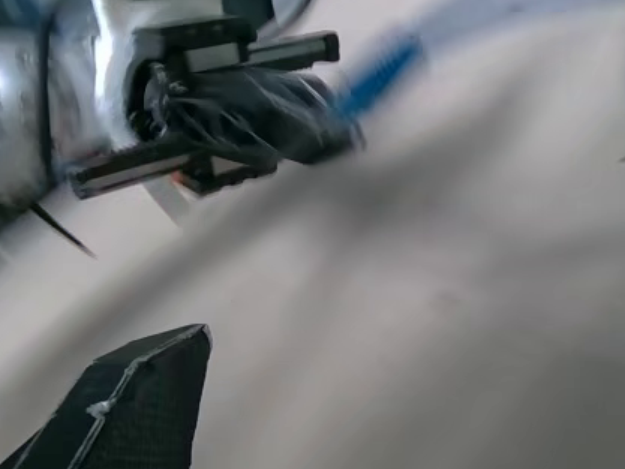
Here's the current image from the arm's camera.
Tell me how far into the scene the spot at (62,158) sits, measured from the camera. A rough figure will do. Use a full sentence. Measured from the camera, the spot at (62,158) is 0.30m away.
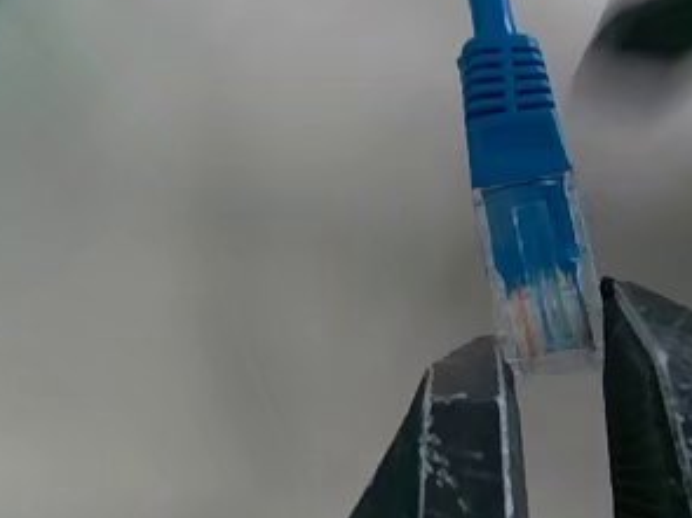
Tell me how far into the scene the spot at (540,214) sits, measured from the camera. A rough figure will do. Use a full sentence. Measured from the camera, the spot at (540,214) is 0.10m away.
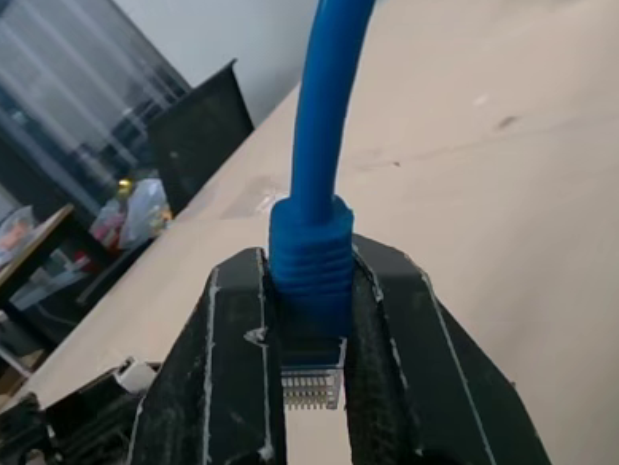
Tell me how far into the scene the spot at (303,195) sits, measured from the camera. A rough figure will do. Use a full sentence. Measured from the camera, the spot at (303,195) is 0.08m away.
